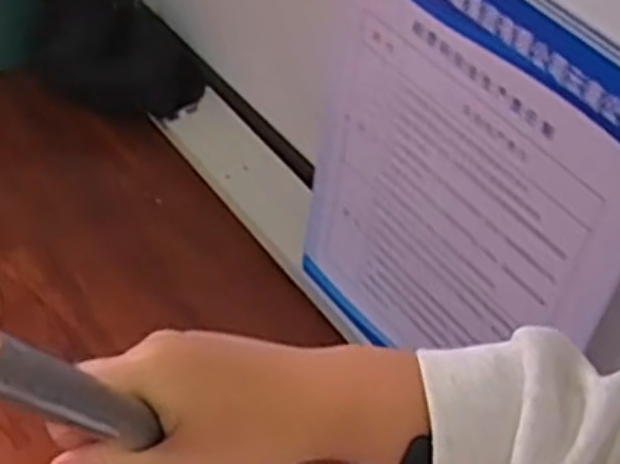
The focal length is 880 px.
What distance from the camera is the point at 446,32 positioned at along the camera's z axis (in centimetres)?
112.7

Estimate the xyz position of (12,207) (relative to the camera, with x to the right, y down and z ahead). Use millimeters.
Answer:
(-515, -43, 1630)

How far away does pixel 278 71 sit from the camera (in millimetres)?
1678

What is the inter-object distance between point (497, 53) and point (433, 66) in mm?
127

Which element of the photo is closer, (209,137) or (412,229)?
(412,229)

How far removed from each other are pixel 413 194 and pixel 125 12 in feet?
2.95

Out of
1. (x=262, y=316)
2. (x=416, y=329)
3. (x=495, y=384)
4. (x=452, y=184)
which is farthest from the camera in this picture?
(x=262, y=316)

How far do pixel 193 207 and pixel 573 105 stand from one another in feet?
2.95

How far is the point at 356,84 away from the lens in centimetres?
133.6

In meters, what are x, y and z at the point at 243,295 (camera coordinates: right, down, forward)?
(-0.114, 0.112, 1.595)

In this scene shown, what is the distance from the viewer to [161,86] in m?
1.89

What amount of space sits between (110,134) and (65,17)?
27.4cm

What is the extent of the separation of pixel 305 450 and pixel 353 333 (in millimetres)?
1173

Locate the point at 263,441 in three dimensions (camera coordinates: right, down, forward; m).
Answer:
(-0.018, 0.085, 0.365)

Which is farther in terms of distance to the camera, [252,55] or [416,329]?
[252,55]

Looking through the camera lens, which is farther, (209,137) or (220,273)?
(209,137)

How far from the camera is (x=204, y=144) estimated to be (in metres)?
1.84

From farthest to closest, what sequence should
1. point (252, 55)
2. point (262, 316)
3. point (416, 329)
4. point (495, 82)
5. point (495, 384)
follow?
1. point (252, 55)
2. point (262, 316)
3. point (416, 329)
4. point (495, 82)
5. point (495, 384)

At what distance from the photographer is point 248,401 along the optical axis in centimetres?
36.6

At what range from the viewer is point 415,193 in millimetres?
1313

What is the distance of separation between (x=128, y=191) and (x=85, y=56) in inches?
14.56

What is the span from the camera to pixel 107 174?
5.772 ft

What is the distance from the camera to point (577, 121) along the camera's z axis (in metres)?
0.99
